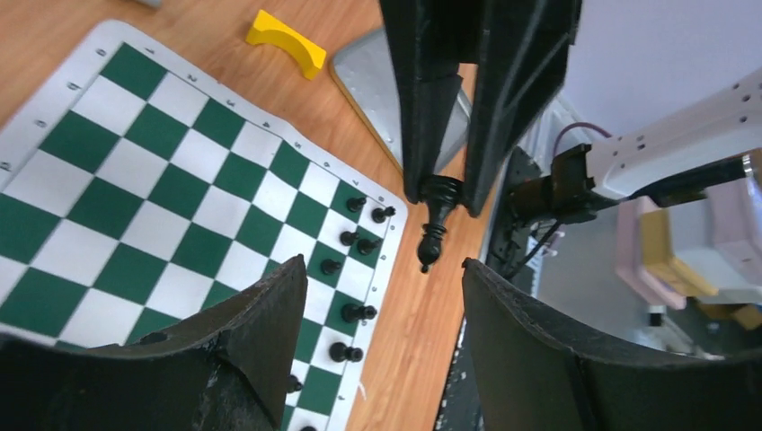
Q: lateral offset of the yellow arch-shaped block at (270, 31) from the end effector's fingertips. 11.5 centimeters to the left
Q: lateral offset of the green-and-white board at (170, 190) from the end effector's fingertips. 17.7 centimeters to the left
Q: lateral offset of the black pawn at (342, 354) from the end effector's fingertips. 4.2 centimeters to the left
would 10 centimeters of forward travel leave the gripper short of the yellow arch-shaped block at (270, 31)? Yep
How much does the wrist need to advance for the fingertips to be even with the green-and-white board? 13.6 centimeters
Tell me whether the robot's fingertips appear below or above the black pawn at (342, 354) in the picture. Above
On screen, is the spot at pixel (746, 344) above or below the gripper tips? Below
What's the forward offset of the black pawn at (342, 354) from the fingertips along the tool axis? 5.1 centimeters
